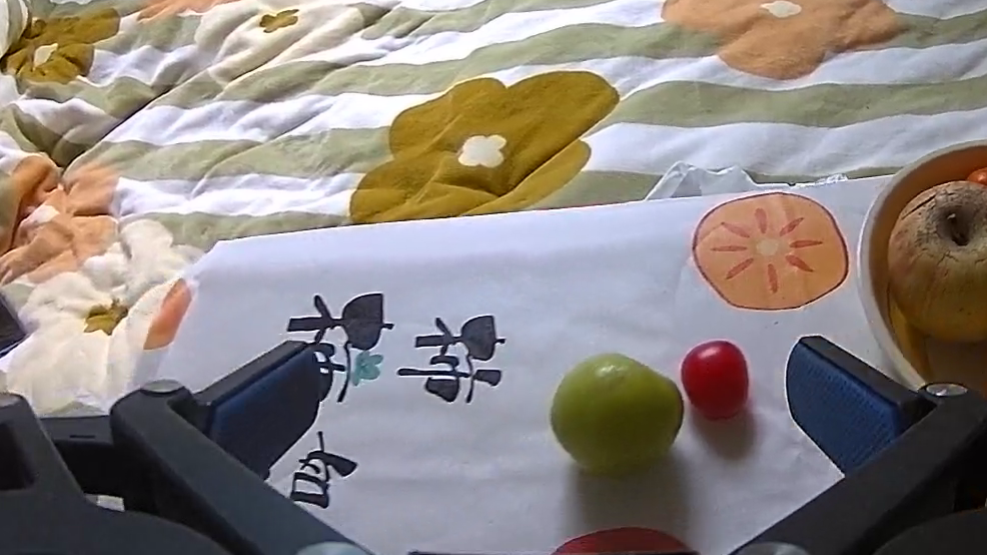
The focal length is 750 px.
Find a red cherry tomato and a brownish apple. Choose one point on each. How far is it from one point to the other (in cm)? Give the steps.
Red cherry tomato: at (716, 377), depth: about 31.2 cm
Brownish apple: at (961, 261), depth: about 28.4 cm
Difference in the image plane: about 11.5 cm
Depth difference = 31.2 - 28.4 = 2.8 cm
Straight-line distance = sqrt(difference in the image plane^2 + depth difference^2) = sqrt(11.5^2 + 2.8^2) = 11.8 cm
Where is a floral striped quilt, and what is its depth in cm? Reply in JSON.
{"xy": [566, 46], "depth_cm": 90.1}
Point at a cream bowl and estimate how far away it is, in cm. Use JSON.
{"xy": [871, 276], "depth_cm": 32.2}
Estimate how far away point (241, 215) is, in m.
0.792
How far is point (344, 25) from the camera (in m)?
1.043
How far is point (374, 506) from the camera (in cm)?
30.9
